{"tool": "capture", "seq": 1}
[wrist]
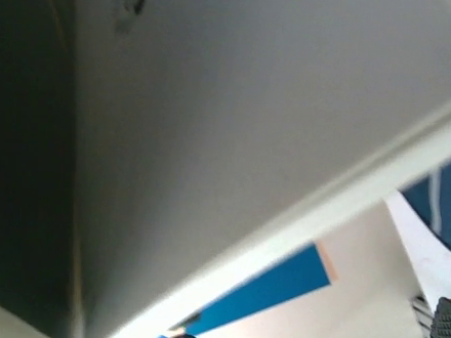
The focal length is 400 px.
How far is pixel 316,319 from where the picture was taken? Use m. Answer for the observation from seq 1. 0.728 metres
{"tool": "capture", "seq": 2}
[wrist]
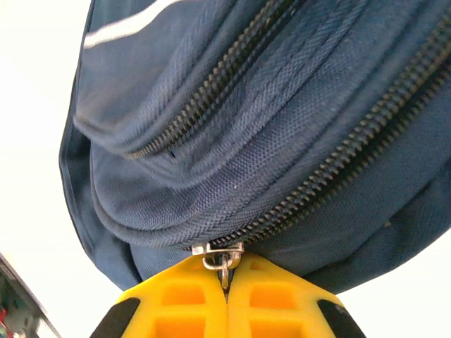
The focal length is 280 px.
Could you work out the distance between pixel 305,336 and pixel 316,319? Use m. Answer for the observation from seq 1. 0.037 metres
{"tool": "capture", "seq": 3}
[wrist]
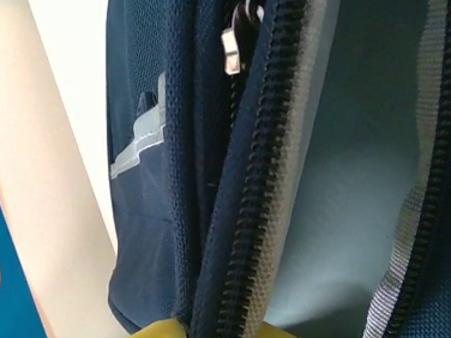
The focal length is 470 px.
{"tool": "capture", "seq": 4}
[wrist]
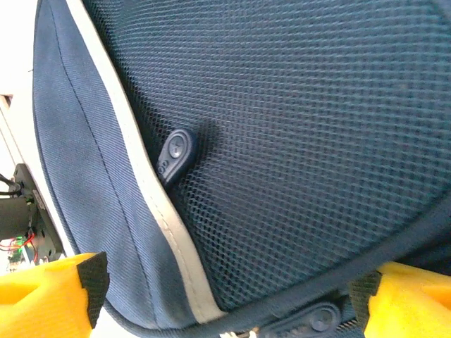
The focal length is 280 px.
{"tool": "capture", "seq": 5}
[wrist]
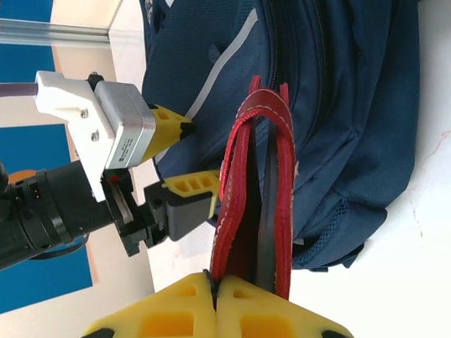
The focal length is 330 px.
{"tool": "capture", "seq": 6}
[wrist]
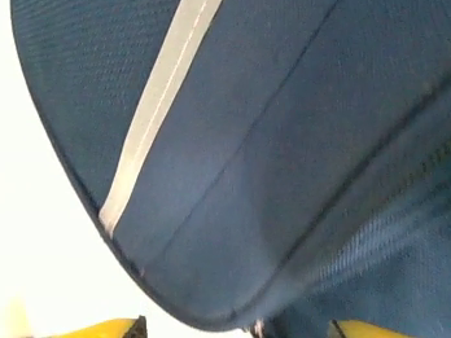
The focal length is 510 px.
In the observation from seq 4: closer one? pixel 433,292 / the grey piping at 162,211 Pixel 433,292
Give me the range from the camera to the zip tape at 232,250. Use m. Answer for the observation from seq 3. 0.071 metres
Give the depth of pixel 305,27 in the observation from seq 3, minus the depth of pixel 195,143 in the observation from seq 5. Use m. -0.247 metres
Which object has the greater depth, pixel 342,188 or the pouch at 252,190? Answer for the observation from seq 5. Pixel 342,188
